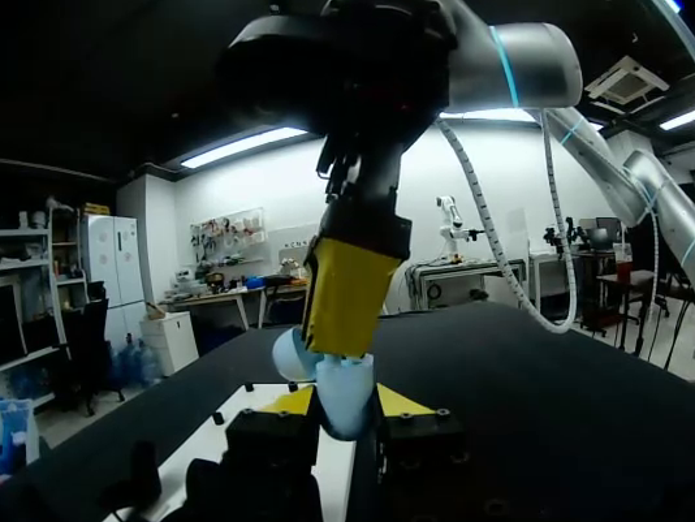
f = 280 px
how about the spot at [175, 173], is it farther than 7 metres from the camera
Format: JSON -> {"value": false}
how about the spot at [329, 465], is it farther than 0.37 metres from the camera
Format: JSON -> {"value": false}
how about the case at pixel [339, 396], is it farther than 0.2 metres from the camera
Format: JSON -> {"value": false}
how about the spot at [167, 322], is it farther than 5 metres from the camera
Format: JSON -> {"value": false}
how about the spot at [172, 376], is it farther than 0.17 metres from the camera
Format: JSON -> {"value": true}
